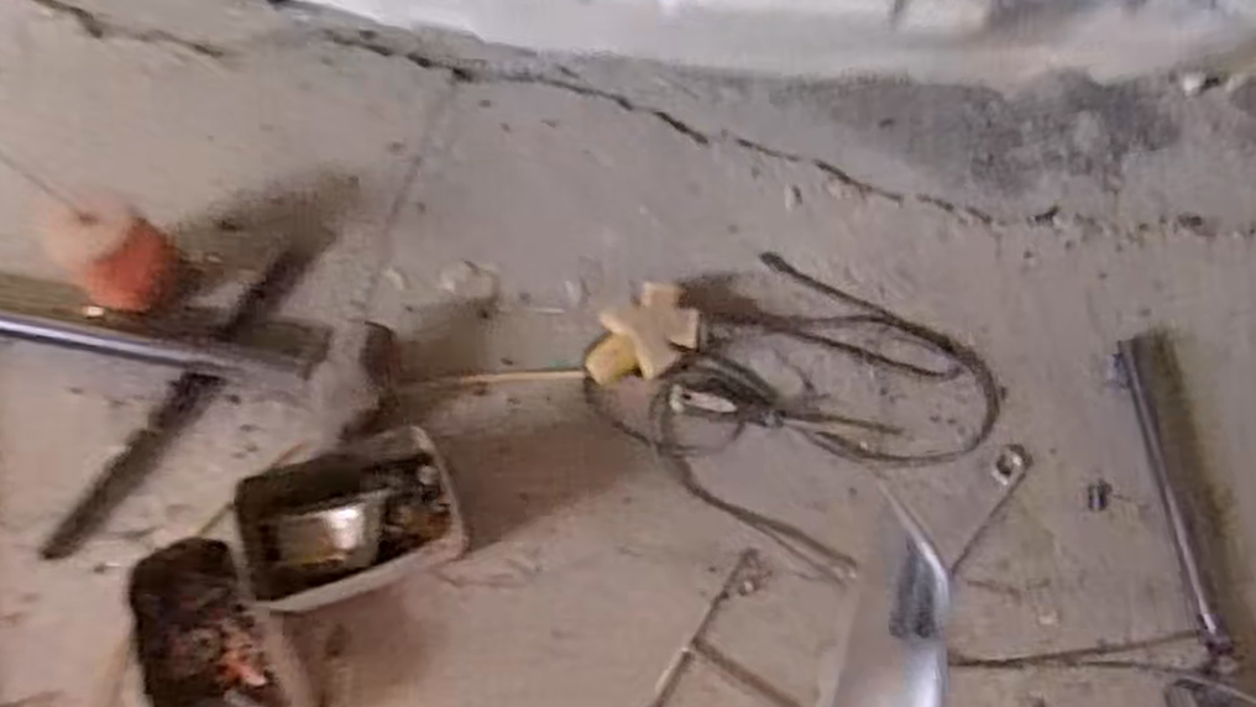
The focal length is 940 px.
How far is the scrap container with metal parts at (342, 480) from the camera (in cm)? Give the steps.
Edges: (236, 560), (456, 488)
Real span: about 20.1 cm
Apparent span = sqrt((456 - 236)^2 + (560 - 488)^2) = 231 px
Depth = focal length * real span / apparent span = 940 * 20.1 / 231 = 81.8 cm
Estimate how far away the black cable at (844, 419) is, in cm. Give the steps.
Edges: (683, 288), (1015, 488)
Real span: about 37.3 cm
Apparent span = sqrt((1015 - 683)^2 + (488 - 288)^2) = 388 px
Depth = focal length * real span / apparent span = 940 * 37.3 / 388 = 90.4 cm
